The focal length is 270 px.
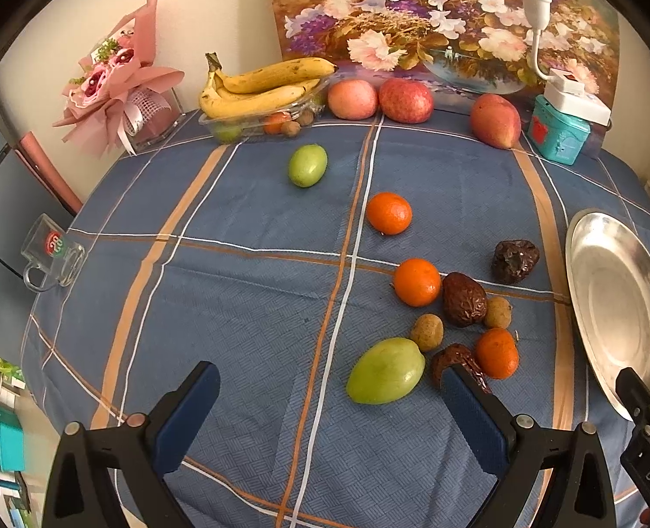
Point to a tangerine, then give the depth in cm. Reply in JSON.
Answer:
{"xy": [496, 353], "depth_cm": 14.0}

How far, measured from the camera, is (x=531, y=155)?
0.27m

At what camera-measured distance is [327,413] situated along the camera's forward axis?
0.16 meters

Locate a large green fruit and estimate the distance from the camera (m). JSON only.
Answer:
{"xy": [386, 370], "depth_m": 0.144}

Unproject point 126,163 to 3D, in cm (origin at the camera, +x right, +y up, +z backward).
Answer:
(-45.6, 24.4, -45.4)

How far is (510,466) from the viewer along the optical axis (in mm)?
41

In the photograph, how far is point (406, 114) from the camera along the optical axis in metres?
0.31

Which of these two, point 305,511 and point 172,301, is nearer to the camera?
point 305,511

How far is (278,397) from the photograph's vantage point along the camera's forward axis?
172mm

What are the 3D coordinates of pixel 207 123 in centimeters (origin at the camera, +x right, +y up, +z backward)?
(-17.5, 21.4, -33.2)

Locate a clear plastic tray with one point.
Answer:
(220, 125)

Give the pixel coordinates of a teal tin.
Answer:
(558, 135)

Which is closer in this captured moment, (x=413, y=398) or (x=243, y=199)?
(x=413, y=398)

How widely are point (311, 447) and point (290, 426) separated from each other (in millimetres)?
21

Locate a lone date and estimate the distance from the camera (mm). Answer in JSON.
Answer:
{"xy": [515, 261], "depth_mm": 171}

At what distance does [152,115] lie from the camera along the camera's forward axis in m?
0.37

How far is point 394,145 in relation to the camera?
29.6 centimetres

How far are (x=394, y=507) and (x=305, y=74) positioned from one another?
0.46 metres

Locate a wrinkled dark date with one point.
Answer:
(451, 362)

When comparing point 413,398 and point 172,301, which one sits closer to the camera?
point 413,398

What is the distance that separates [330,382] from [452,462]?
0.11 m

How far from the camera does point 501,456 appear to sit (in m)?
0.05

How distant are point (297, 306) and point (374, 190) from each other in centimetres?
14.1
